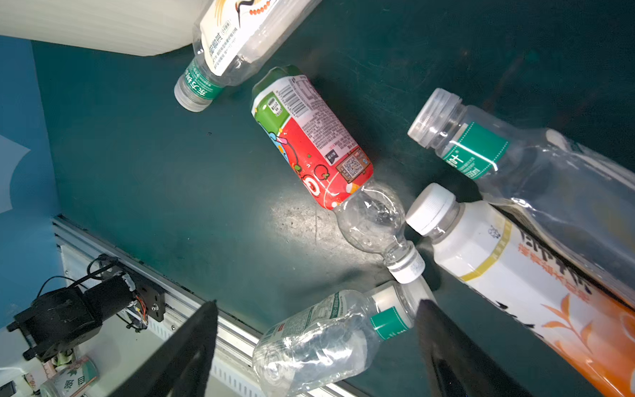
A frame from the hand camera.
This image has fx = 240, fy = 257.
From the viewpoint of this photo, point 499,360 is 0.245 metres away.
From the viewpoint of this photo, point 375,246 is 0.216 metres away.
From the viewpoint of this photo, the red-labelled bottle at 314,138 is 0.196 metres away.
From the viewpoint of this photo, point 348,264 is 0.284 metres away.
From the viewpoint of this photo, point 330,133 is 0.199 metres away.
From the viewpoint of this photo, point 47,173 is 0.551 metres away.
